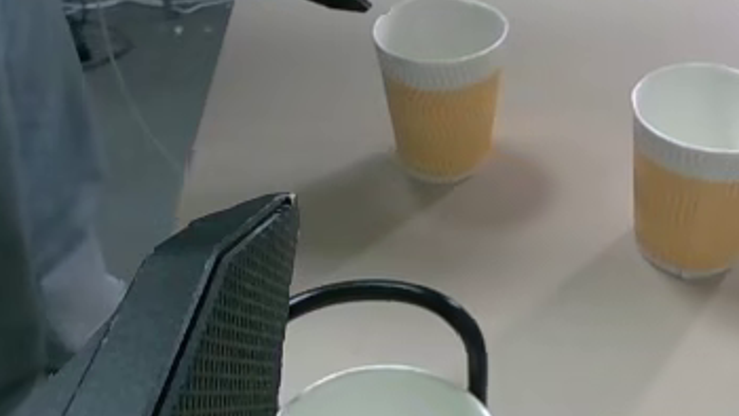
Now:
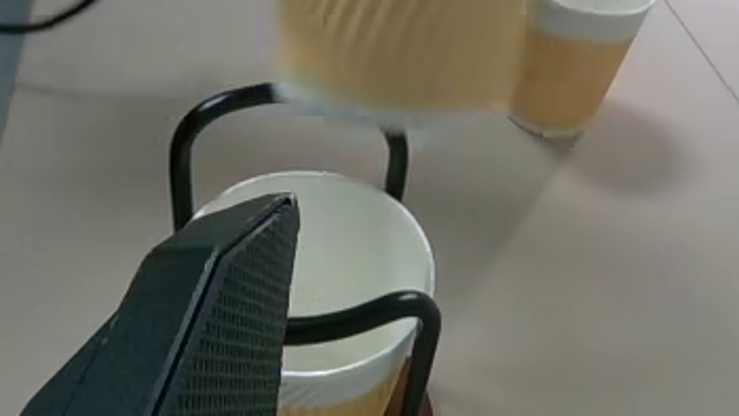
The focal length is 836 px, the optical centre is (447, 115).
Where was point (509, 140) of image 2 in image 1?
[647, 283]
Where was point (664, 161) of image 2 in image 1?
out of view
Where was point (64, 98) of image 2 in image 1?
hidden
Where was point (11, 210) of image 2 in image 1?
hidden
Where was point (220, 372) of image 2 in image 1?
on the gripper
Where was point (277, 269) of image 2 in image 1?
on the gripper
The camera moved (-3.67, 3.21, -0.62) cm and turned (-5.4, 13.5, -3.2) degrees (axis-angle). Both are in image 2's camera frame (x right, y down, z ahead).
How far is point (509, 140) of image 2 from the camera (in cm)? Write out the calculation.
Same point in image 1: (647, 283)
Lens distortion: small
Corrected for the turn = (647, 283) rotated by (5.4, -13.5, 3.2) degrees = (438, 204)
Shift in x = 438 - 509 = -71 px
Pixels from centre = 438 - 447 = -9 px
Depth = (focal length * move right - pixels from centre * move ahead) / shift = (836 * (-3.67) - (-9) * (-0.62)) / (-71) = (-3068.12 - 5.58) / (-71) = -3073.7 / (-71) = 43.3 cm
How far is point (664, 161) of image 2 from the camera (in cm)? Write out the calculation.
Same point in image 1: out of view, so can't triangulate
Depth ~ 43.9 cm
